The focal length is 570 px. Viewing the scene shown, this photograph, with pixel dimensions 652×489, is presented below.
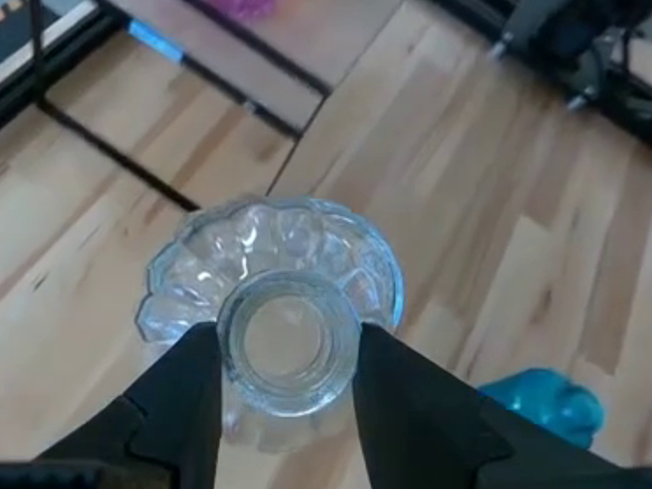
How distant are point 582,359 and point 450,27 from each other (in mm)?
387

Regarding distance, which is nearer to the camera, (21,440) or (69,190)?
(21,440)

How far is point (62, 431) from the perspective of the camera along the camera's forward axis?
0.345 m

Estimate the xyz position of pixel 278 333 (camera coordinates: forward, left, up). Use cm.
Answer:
(11.0, 0.9, -1.7)

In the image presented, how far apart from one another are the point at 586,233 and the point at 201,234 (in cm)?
55.6

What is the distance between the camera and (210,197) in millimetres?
461

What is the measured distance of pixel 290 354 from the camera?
0.109 meters

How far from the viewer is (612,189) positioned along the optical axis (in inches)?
25.64

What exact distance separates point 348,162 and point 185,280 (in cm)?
42.2

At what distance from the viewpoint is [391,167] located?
1.801ft

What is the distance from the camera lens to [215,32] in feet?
1.023

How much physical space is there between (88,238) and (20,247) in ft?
0.160

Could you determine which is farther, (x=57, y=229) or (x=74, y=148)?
(x=74, y=148)

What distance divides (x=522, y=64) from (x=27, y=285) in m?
0.586

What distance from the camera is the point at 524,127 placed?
2.113ft

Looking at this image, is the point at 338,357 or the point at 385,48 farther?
the point at 385,48

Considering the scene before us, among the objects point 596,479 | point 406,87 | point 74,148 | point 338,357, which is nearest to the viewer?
point 596,479

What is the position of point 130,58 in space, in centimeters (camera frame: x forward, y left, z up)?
(49.3, 17.5, 16.7)

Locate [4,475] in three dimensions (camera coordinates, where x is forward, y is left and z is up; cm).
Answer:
(3.2, 2.0, -1.4)

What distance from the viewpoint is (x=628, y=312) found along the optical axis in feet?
1.899

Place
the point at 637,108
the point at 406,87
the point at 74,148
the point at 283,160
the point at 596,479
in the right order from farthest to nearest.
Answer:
the point at 637,108, the point at 406,87, the point at 283,160, the point at 74,148, the point at 596,479

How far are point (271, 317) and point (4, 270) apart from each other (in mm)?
339

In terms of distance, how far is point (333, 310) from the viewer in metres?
0.113
